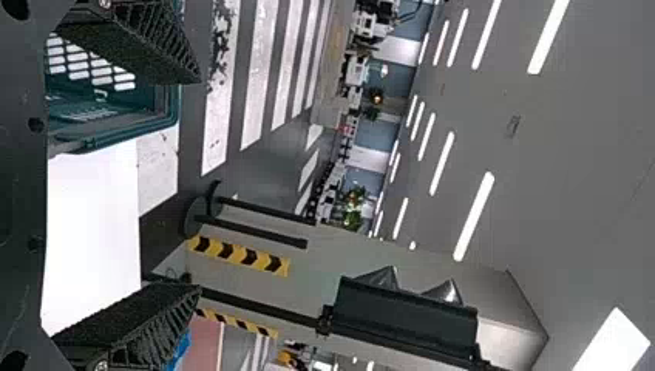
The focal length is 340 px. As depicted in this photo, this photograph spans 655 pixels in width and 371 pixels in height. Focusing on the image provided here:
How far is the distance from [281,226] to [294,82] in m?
2.29

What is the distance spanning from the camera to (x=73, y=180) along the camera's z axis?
438mm

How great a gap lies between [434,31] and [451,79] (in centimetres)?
511.7

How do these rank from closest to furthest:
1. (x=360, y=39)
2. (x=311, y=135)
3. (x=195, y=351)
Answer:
1. (x=195, y=351)
2. (x=311, y=135)
3. (x=360, y=39)

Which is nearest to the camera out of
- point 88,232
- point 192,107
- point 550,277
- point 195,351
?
point 88,232

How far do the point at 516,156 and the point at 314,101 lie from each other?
12.897ft

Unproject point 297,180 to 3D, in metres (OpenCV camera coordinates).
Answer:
(-0.615, -0.077, 6.819)

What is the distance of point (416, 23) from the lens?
1325.0 centimetres

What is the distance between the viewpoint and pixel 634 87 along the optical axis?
213.5 cm

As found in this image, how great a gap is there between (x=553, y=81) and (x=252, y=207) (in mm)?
3002

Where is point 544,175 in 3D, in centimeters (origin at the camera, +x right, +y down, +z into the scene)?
(188.7, -7.4, 289.3)

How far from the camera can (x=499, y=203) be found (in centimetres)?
360.7

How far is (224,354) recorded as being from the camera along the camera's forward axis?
14.333 ft

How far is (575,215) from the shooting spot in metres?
2.37

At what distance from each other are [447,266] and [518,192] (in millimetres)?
1093

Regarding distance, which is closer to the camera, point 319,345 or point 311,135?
point 319,345

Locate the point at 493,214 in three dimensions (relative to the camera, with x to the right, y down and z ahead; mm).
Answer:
(1829, 334, 3679)

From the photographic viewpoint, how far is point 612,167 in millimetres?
2139

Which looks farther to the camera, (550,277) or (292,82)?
(292,82)

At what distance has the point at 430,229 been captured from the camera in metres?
6.00

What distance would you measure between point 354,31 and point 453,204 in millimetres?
5417

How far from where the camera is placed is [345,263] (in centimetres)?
269.4

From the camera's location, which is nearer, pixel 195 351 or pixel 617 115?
pixel 617 115
